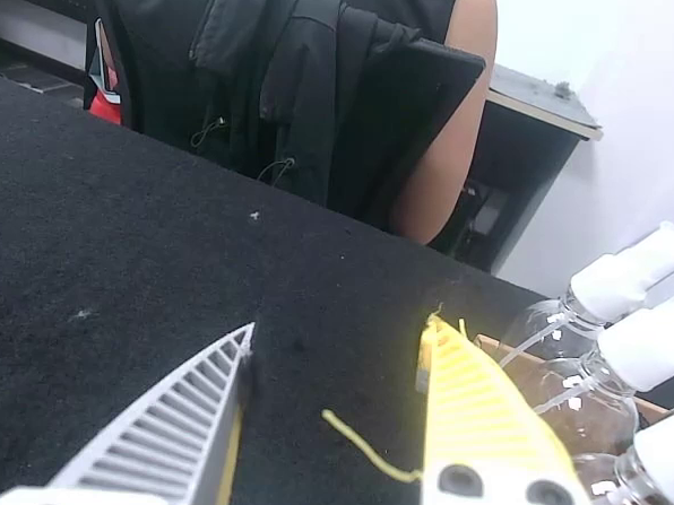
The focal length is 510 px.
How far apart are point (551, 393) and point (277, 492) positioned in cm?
12.3

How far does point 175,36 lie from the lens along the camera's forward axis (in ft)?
1.653

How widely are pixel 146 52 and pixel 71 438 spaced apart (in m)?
0.433

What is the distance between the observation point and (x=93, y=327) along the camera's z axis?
10.51 inches

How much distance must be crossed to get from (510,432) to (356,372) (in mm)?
219

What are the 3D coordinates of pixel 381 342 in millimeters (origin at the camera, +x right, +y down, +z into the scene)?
(29, 58, 334)

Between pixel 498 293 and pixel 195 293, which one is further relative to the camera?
pixel 498 293

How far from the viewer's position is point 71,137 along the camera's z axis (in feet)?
1.376

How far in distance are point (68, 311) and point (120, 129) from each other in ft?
0.793

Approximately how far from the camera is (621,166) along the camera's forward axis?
155.6 centimetres

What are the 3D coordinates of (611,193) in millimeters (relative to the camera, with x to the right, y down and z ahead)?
(819, -176, 1582)

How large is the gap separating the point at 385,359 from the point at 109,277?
174 millimetres

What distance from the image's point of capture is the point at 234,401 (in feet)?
0.344

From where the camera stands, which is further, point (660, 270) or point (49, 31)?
point (49, 31)

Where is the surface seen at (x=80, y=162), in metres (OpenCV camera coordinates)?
(-0.199, -0.070, 0.393)

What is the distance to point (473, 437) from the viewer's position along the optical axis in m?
0.090

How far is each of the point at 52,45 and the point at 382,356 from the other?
6.247ft

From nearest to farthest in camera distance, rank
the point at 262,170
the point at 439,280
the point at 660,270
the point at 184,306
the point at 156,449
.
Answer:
the point at 156,449 → the point at 660,270 → the point at 184,306 → the point at 439,280 → the point at 262,170

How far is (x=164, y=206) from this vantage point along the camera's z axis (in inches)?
14.97

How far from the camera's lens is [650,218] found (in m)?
1.512

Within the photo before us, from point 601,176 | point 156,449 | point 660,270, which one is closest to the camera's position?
point 156,449

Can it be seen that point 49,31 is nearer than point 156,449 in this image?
No

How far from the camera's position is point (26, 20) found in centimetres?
170.1
